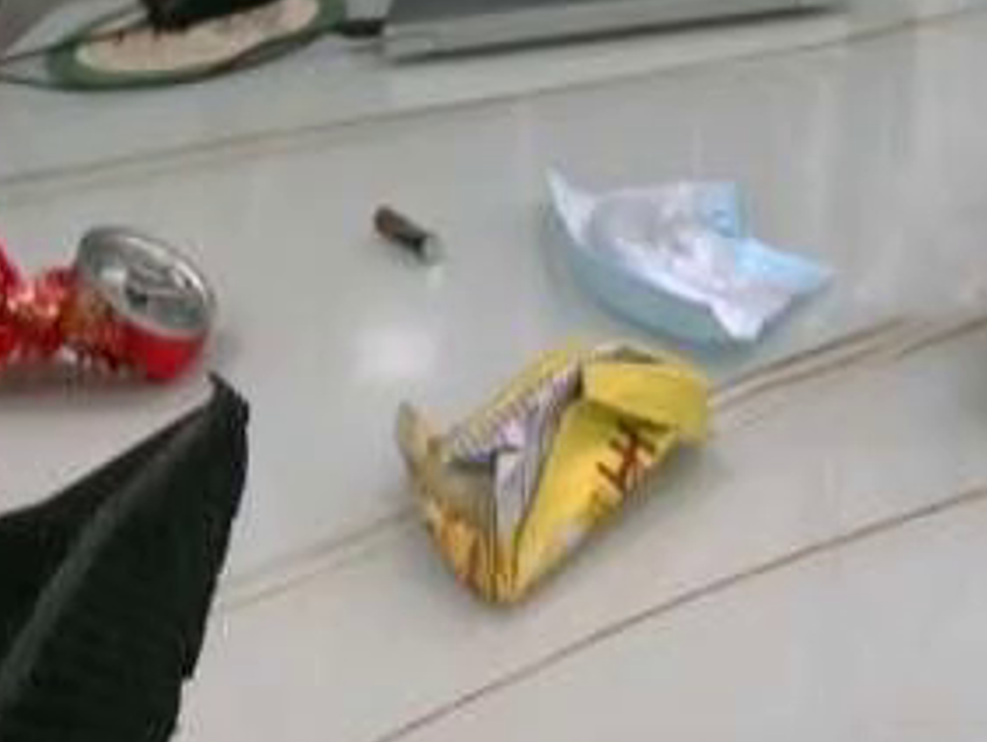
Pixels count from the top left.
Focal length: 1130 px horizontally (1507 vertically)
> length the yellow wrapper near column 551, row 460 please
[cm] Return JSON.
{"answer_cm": 9.6}
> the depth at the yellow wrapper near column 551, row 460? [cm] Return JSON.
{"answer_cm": 34.2}
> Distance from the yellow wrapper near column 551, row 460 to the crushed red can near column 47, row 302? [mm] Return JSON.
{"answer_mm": 239}
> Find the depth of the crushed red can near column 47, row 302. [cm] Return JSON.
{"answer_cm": 45.1}
